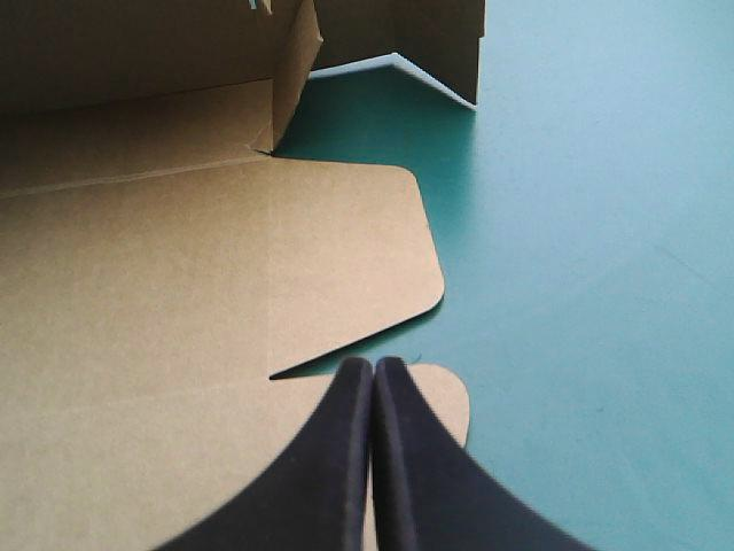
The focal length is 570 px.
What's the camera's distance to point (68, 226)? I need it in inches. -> It's 14.8 in away.
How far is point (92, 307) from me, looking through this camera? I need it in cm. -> 32.9 cm, roughly.
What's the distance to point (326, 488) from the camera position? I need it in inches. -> Close to 2.8 in.
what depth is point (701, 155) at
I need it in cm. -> I'd estimate 37.1 cm.
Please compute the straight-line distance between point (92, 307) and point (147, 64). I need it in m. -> Estimated: 0.197 m.
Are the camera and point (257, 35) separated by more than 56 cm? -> No
